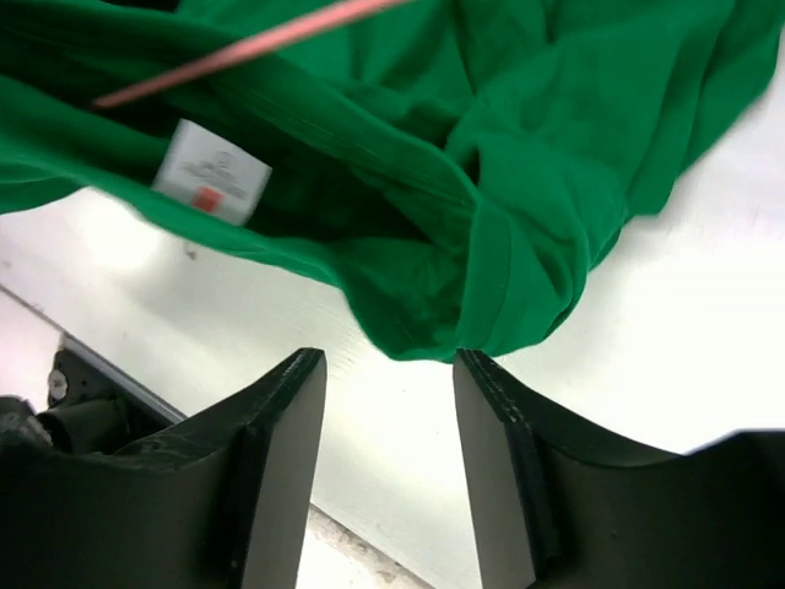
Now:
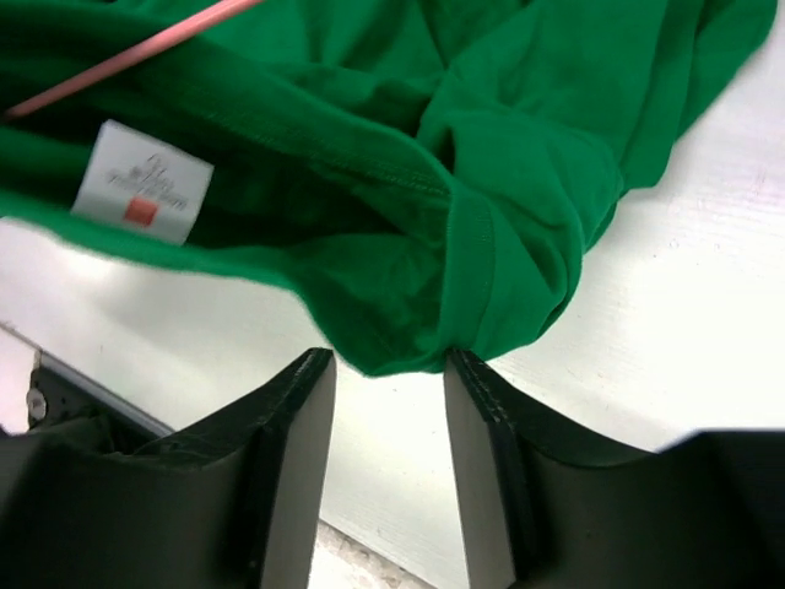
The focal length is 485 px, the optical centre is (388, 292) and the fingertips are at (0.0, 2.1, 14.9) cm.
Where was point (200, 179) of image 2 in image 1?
[258, 177]
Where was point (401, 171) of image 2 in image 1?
[432, 181]
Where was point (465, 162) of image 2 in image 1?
[488, 179]
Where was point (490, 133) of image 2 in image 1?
[509, 157]
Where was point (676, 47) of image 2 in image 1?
[683, 91]
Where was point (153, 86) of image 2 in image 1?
[225, 90]
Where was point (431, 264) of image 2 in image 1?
[449, 269]
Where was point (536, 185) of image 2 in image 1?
[550, 203]
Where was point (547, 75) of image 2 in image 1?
[566, 108]
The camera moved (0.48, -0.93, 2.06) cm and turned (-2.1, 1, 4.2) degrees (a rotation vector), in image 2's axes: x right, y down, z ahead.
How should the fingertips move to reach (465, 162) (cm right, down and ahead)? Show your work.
In image 1: (488, 179)
Lens distortion: small
Corrected for the turn = (488, 179) rotated by (2.1, -1, -4.2) degrees = (471, 154)
Parallax in y = 154 - 162 = -8 px, too small to triangulate
Depth by eye ~ 18.7 cm
Right of the camera = (x - centre x) * depth / focal length = (465 - 388) * 18.7 / 485 = 3.0 cm
Down from the camera = (y - centre y) * depth / focal length = (162 - 292) * 18.7 / 485 = -5.0 cm
Offset = (right, down, depth) - fingertips = (3.0, -5.0, 18.7) - (0.0, 2.1, 14.9) = (3.0, -7.1, 3.8) cm
Between the fingers? no
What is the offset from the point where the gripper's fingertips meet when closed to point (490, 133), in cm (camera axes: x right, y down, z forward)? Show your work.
In image 1: (509, 157)
Lens distortion: small
Corrected for the turn = (509, 157) rotated by (2.1, -1, -4.2) degrees = (490, 130)
Parallax in y = 130 - 133 = -3 px, too small to triangulate
Depth by eye ~ 19.1 cm
Right of the camera = (x - centre x) * depth / focal length = (490 - 388) * 19.1 / 485 = 4.0 cm
Down from the camera = (y - centre y) * depth / focal length = (133 - 292) * 19.1 / 485 = -6.3 cm
Offset = (right, down, depth) - fingertips = (4.0, -6.3, 19.1) - (0.0, 2.1, 14.9) = (4.0, -8.4, 4.2) cm
Between the fingers? no
